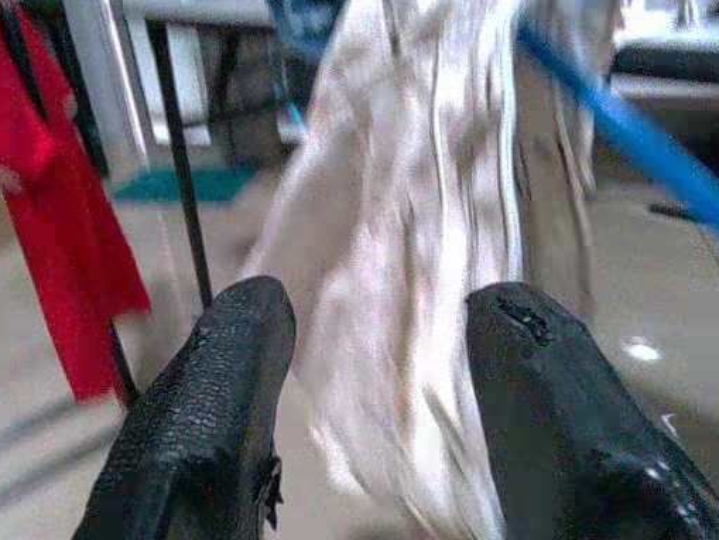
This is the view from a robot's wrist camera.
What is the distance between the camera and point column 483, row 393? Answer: about 9.0 centimetres
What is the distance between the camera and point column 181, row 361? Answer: about 7.0 centimetres
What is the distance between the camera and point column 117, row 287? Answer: about 99.8 centimetres
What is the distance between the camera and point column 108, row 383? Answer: about 87.6 centimetres
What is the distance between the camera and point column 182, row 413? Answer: about 6.1 centimetres
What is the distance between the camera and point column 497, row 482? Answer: about 9.0 centimetres
